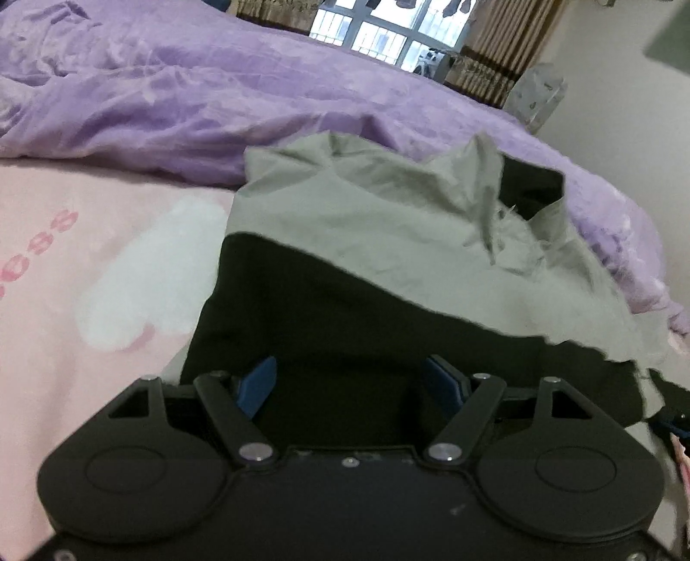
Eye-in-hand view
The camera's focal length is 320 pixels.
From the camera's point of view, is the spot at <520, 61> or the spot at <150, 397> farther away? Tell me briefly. Probably the spot at <520, 61>.
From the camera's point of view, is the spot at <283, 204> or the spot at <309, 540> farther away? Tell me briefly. Probably the spot at <283, 204>.
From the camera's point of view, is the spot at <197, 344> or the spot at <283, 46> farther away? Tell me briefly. Probably the spot at <283, 46>.
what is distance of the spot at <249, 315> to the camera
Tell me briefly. Approximately 155 millimeters.
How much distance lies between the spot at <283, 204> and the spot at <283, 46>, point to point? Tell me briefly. approx 390 millimeters
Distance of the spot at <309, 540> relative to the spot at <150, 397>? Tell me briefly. Just about 63 millimeters.
